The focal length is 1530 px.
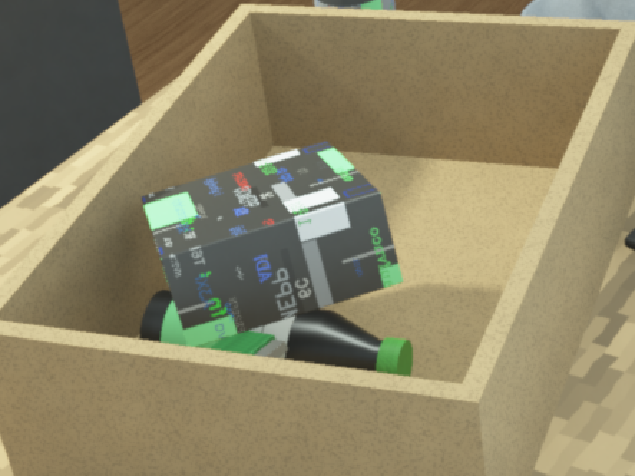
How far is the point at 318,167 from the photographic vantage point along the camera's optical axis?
951mm

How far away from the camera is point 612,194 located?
1.010 meters

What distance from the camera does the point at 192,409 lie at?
82.6 cm

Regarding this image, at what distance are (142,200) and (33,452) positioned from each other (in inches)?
7.28

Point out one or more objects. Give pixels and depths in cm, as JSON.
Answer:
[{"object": "box", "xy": [271, 241], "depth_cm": 85.5}]

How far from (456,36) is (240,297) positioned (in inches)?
12.70

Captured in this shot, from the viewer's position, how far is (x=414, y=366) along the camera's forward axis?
0.960m

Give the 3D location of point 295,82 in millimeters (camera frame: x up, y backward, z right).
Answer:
(118, -1163, -16)

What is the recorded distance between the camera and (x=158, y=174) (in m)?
1.031

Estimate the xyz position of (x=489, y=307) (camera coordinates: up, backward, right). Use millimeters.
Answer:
(-45, -999, 112)

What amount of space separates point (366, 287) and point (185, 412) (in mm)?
127

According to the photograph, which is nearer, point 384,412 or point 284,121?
point 384,412

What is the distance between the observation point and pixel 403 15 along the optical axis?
1.102 m

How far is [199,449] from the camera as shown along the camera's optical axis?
84.3cm

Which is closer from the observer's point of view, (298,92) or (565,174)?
(565,174)

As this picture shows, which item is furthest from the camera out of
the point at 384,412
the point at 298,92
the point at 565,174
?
the point at 298,92

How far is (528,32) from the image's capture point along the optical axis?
1067 mm

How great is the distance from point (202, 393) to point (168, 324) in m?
0.140
